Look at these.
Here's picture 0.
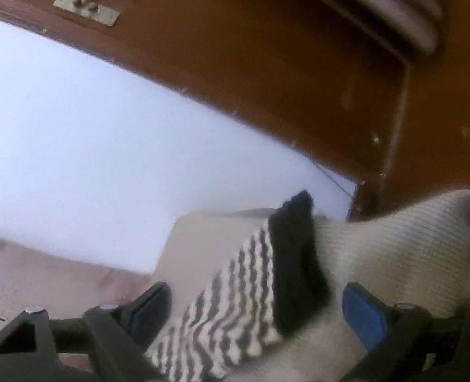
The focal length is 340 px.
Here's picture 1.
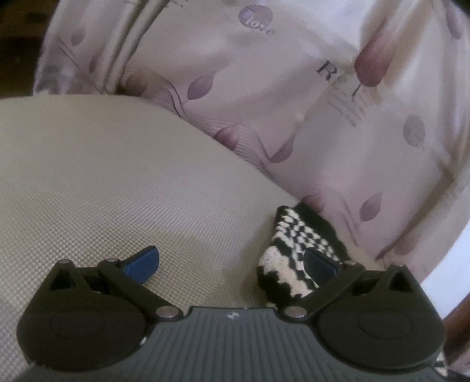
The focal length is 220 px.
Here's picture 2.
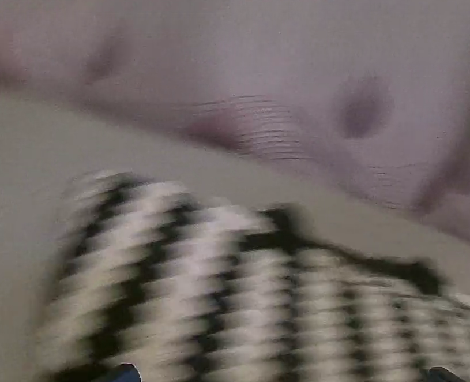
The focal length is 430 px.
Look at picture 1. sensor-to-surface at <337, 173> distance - 18.3 in.
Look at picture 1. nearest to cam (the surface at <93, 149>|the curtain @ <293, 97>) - The surface at <93, 149>.
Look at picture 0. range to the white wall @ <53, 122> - 28.1 in.
